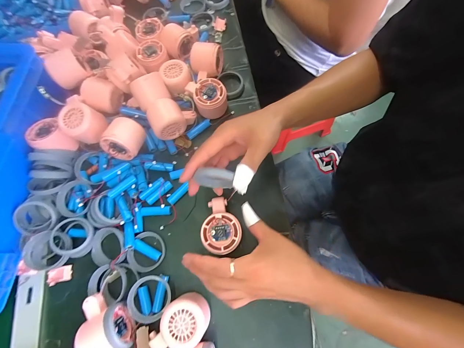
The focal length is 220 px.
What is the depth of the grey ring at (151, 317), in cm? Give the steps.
Endpoints: (149, 275), (148, 324)
Actual span ≈ 7.1 cm
Span in pixels = sqrt((149 - 148)^2 + (324 - 275)^2) = 49 px
Depth = focal length * actual span / span in pixels = 220 * 7.1 / 49 = 31.9 cm
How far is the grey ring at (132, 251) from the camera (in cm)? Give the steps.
Endpoints: (147, 231), (147, 272)
Actual span ≈ 6.7 cm
Span in pixels = 272 - 231 = 41 px
Depth = focal length * actual span / span in pixels = 220 * 6.7 / 41 = 36.0 cm
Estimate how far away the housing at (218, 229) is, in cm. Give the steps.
Endpoints: (221, 196), (221, 255)
Actual span ≈ 8.8 cm
Span in pixels = 255 - 196 = 59 px
Depth = focal length * actual span / span in pixels = 220 * 8.8 / 59 = 32.8 cm
